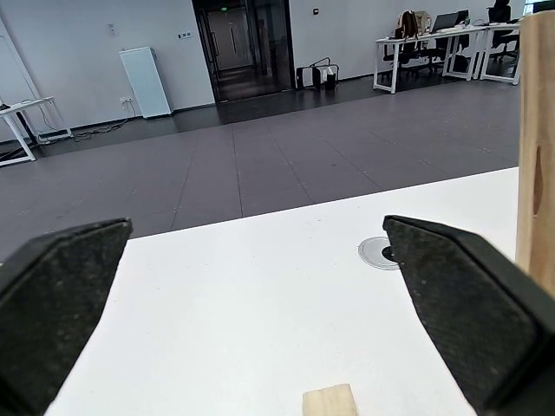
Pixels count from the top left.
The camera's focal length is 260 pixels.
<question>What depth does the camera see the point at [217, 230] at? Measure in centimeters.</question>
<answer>46.2 centimeters.</answer>
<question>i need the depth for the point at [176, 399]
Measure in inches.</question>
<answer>9.1 inches.</answer>
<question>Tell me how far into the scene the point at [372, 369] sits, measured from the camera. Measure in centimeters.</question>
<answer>22.6 centimeters.</answer>
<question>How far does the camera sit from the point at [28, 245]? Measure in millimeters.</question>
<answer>63 millimeters.</answer>
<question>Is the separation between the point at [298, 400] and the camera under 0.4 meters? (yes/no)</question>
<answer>Yes.</answer>
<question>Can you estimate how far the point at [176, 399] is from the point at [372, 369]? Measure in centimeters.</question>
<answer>17.2 centimeters.</answer>
